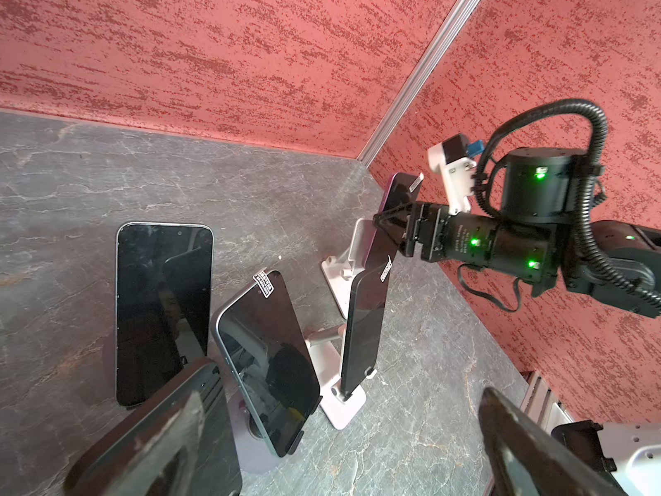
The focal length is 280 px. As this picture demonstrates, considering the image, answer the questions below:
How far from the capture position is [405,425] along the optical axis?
0.400 metres

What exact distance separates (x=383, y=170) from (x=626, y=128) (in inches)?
21.95

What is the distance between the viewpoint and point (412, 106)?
2.637ft

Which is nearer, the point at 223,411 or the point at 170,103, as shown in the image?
the point at 223,411

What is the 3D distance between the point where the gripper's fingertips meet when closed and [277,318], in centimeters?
15.3

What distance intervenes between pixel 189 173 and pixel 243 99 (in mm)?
195

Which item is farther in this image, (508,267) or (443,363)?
(443,363)

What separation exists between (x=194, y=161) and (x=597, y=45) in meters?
0.791

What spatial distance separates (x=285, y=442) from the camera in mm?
248

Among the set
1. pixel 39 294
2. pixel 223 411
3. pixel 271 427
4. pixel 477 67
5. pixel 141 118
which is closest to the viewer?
pixel 223 411

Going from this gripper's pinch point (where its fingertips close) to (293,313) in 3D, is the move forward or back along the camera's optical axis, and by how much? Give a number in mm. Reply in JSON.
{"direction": "forward", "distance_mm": 162}

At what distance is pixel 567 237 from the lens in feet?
0.859

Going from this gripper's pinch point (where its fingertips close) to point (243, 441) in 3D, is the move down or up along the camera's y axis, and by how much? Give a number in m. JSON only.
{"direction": "down", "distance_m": 0.137}

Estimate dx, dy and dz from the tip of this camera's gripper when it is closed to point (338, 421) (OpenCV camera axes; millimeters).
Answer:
(7, 153, 257)

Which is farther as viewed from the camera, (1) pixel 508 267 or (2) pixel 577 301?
(2) pixel 577 301

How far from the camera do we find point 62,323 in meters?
0.281

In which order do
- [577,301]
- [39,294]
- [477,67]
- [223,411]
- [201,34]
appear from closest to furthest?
[223,411] → [39,294] → [201,34] → [577,301] → [477,67]

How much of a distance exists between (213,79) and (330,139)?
34.7cm

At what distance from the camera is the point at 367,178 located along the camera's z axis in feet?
2.747

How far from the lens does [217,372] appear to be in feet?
0.544

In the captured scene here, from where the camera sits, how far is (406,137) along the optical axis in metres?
0.832

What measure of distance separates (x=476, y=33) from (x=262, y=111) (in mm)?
551

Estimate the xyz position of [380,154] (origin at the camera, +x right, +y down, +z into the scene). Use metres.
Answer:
(0.166, -0.286, 0.904)

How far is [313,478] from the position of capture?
0.306 meters

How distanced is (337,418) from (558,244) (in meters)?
0.311

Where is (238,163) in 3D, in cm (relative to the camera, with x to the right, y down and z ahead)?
(-18.4, -16.0, 56.9)

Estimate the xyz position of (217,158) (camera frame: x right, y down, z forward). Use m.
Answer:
(-0.216, -0.162, 0.545)
